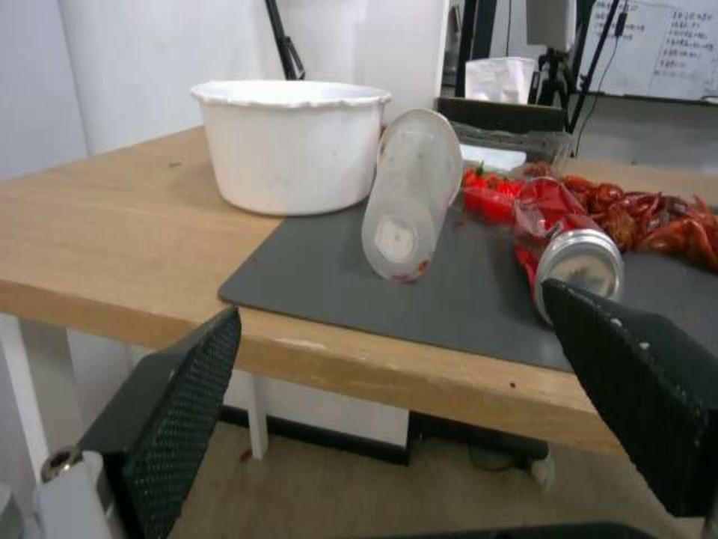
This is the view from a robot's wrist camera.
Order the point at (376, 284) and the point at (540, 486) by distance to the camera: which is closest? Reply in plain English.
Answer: That's the point at (376, 284).
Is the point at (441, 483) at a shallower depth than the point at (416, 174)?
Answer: no
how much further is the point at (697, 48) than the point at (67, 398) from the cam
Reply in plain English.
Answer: About 1.652 meters.
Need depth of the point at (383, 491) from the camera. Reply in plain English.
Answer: 1.063 meters.
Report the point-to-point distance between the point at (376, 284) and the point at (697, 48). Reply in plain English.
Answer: Roughly 2.846 meters.
